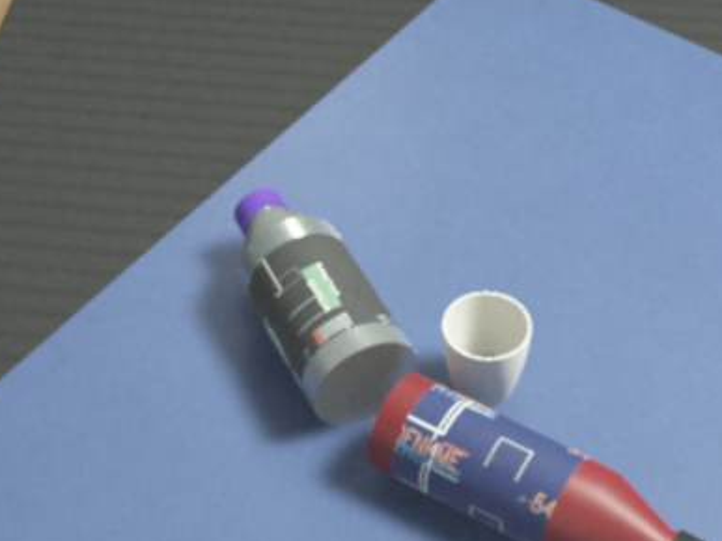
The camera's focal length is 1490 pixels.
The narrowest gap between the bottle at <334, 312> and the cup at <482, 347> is 15 millimeters.
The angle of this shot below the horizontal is 48 degrees.
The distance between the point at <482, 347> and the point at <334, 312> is 97 millimeters.
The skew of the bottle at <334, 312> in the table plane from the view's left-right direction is 64 degrees.
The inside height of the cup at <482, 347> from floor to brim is 44 millimeters.
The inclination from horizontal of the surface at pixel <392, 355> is 90 degrees.
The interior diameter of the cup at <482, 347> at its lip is 44 millimeters.
